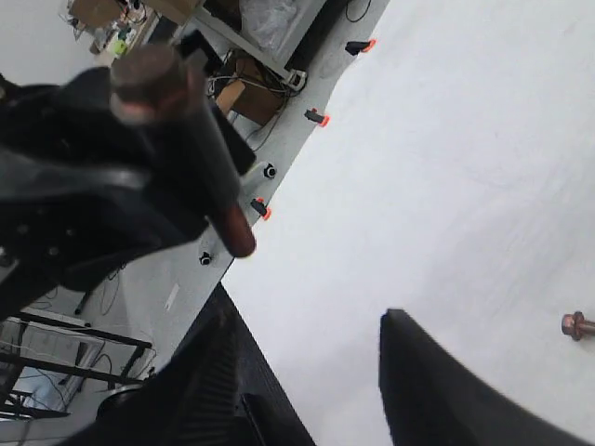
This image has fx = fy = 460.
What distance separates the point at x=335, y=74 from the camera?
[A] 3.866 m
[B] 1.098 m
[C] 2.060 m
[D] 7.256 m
[C] 2.060 m

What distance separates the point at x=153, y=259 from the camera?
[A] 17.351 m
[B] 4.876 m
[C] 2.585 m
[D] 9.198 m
[C] 2.585 m

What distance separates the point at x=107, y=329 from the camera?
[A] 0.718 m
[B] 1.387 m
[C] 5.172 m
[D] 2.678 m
[D] 2.678 m

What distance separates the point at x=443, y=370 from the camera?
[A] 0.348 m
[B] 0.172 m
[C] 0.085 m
[C] 0.085 m

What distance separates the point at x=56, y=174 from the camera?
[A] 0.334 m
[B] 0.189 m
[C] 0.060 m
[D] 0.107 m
[D] 0.107 m

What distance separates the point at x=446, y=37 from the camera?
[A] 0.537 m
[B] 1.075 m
[A] 0.537 m

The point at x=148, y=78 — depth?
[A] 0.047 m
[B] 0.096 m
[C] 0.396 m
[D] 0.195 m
[B] 0.096 m

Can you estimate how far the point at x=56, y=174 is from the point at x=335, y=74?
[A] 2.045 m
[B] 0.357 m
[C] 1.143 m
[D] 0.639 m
[A] 2.045 m

